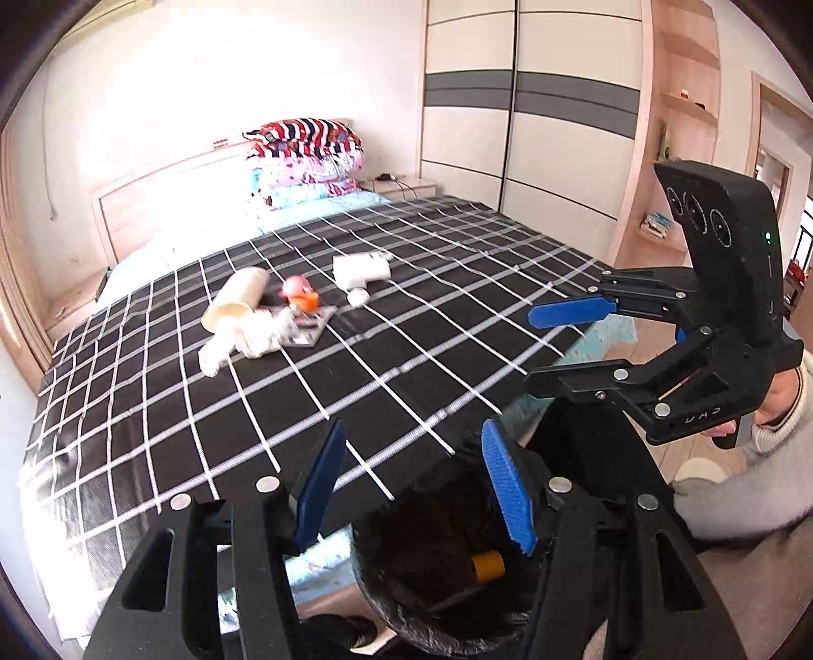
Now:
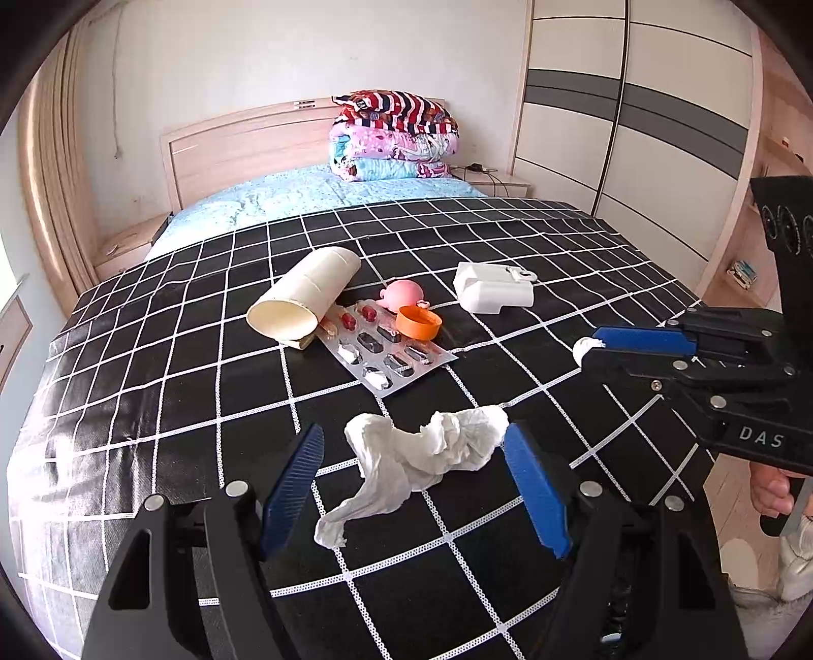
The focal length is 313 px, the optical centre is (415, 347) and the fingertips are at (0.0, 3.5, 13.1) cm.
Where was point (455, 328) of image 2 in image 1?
[333, 301]
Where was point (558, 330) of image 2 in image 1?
[413, 289]
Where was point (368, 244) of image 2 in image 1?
[275, 261]
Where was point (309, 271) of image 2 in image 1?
[234, 287]
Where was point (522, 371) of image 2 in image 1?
[377, 317]
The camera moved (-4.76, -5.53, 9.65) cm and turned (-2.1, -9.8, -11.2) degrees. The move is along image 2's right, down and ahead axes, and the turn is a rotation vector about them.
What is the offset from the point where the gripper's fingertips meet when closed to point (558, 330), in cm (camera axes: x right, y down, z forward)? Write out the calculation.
Same point in image 1: (413, 289)
Lens distortion: too large to triangulate
Depth ~ 22.8 cm
Right of the camera ~ 11.3 cm
Down from the camera ~ -1.4 cm
From the fingertips = (right, down, depth) - fingertips = (11.3, -1.4, 22.8) - (0.0, 3.5, 13.1) = (11.3, -4.9, 9.7) cm
Would closing now pinch that exact spot? no
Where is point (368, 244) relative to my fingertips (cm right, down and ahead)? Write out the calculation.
Same point in image 1: (275, 261)
Lens distortion: too large to triangulate
Depth ~ 32.1 cm
Right of the camera ~ -5.1 cm
Down from the camera ~ -11.0 cm
From the fingertips = (right, down, depth) - fingertips = (-5.1, -11.0, 32.1) - (0.0, 3.5, 13.1) = (-5.1, -14.5, 19.0) cm
Would closing now pinch that exact spot? no
